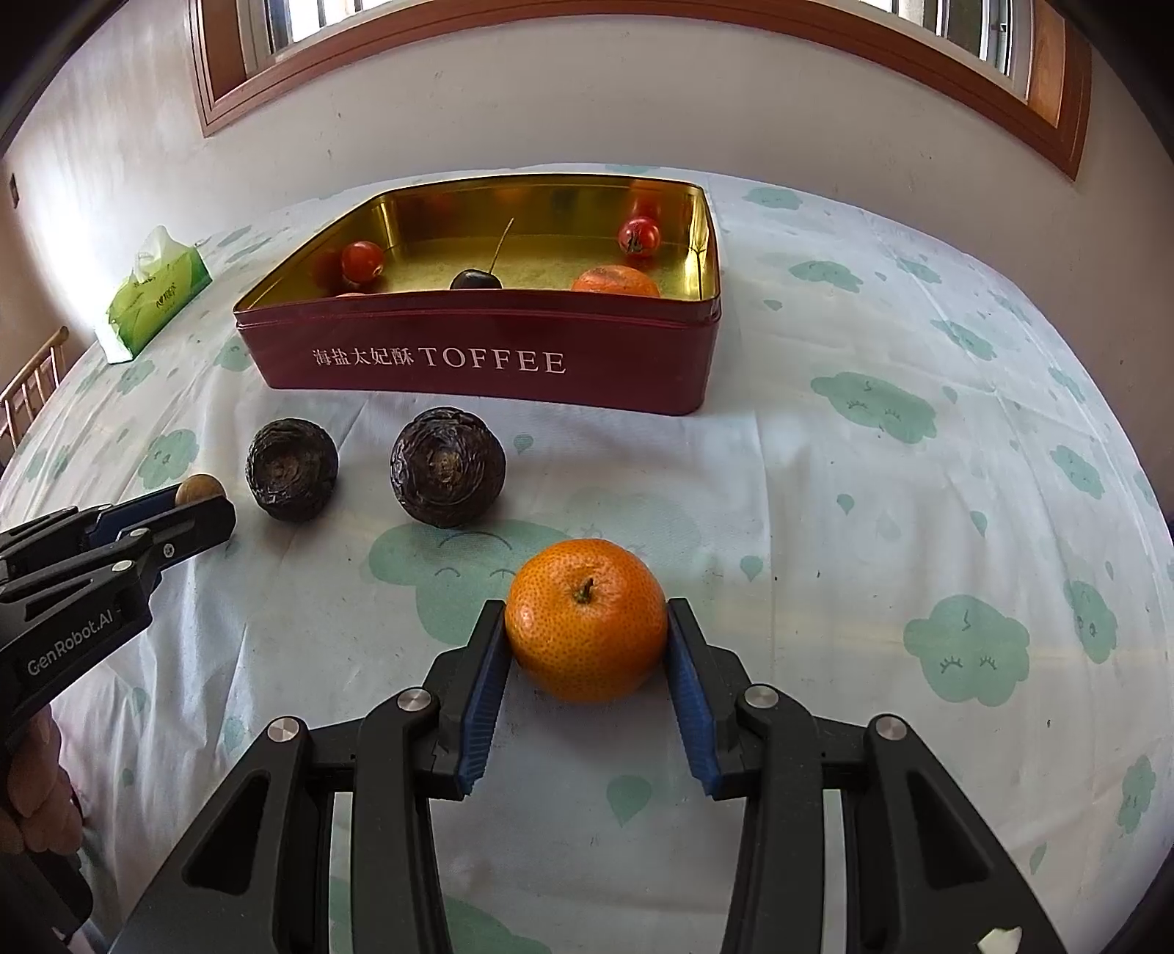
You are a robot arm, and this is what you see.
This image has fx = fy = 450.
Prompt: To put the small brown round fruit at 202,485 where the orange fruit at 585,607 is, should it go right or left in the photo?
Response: right

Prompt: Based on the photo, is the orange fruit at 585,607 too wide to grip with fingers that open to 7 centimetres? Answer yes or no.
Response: No.

